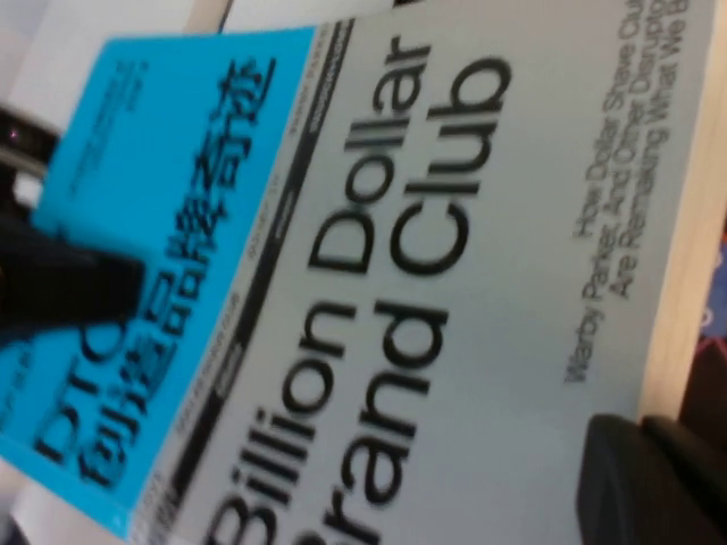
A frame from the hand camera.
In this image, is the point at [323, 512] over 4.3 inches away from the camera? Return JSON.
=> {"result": true}
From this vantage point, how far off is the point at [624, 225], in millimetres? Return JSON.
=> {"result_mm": 140}
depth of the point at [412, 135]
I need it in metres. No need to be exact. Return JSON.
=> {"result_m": 0.18}
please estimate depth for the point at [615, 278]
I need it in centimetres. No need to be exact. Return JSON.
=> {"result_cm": 14}
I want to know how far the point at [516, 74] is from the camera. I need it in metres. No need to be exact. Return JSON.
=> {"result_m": 0.17}
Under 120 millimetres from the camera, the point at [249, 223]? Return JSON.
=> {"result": false}
